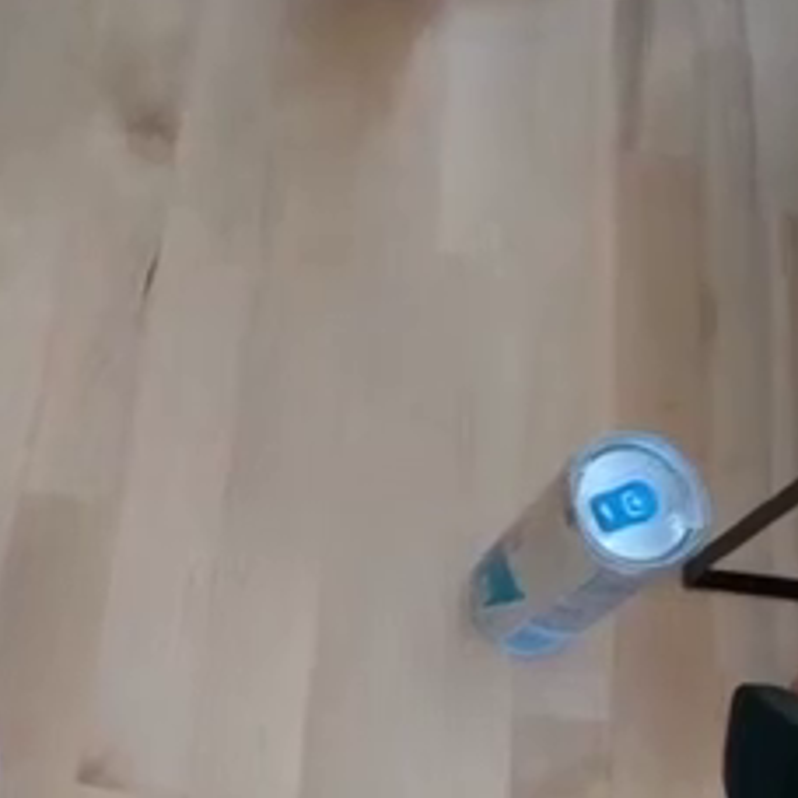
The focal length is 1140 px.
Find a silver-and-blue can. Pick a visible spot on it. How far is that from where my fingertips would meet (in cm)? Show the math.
Where the fingertips would meet: at (363, 764), depth ≈ 10.9 cm
Silver-and-blue can: at (589, 544), depth ≈ 40.3 cm
Forward = object depth − fingertip depth = 40.3 − 10.9 = 29.4 cm
Right of the fingertips ≈ 10.9 cm
Down from the fingertips ≈ -2.8 cm
Straight-line distance = √(forward² + right² + down²) = √(29.4² + 10.9² + (-2.8)²) = 31.5 cm
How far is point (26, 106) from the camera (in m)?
0.595
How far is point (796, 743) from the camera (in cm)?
9.5
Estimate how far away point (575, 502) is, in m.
0.405
